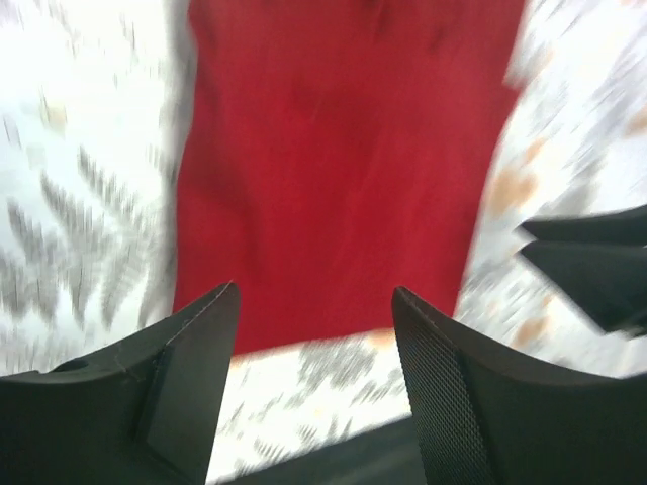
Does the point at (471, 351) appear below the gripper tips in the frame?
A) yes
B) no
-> A
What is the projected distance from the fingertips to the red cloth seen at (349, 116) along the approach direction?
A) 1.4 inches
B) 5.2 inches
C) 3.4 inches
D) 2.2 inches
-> B
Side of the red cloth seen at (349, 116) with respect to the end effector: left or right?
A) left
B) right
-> B
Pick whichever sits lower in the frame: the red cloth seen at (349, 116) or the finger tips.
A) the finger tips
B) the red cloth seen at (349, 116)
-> A
